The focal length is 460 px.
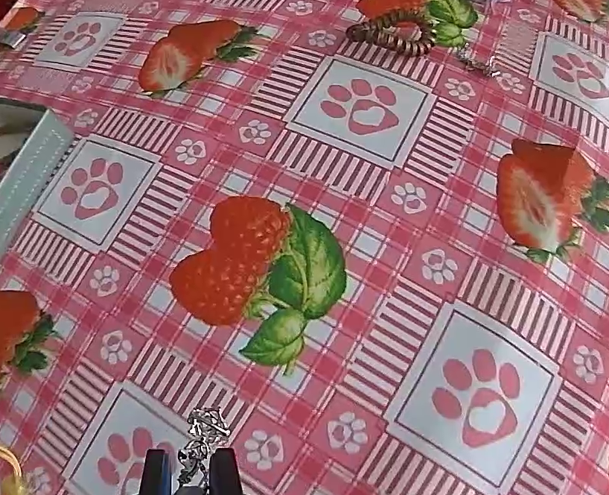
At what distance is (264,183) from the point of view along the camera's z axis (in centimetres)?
25.9

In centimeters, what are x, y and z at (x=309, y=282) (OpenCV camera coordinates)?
(0.2, 1.7, 23.3)

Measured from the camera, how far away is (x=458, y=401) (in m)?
0.20

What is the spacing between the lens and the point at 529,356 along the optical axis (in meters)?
0.21

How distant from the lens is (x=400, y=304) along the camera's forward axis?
225mm

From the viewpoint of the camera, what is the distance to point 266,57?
30.0cm

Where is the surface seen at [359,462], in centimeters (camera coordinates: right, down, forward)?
(2.9, 9.7, 19.6)

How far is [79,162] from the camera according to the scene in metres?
0.28

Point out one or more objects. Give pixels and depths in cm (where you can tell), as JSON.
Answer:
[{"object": "brown coil hair tie", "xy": [395, 35]}, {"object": "small silver earring", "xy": [202, 437], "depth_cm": 11.8}]

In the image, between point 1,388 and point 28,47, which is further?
point 28,47

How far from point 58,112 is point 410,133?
0.25m

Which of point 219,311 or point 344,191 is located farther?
point 344,191

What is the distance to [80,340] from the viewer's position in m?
0.23

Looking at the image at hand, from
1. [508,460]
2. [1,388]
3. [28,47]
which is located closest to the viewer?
[508,460]

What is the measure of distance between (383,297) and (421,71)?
157 mm

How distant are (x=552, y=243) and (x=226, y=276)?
0.598 ft

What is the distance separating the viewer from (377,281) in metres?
0.23

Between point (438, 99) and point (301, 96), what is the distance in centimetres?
8.7
